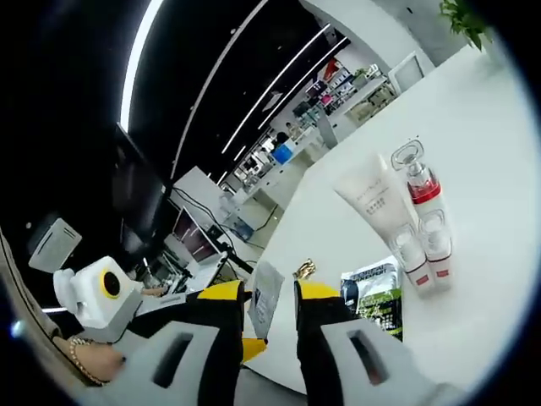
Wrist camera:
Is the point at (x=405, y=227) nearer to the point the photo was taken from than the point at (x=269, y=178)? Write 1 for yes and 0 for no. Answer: 1
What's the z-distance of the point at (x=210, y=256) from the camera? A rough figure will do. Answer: ~0.71 m.
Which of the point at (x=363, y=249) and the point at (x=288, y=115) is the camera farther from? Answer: The point at (x=288, y=115).
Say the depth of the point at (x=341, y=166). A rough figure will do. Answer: ~0.74 m.
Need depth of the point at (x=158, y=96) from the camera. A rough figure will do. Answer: ~1.87 m.
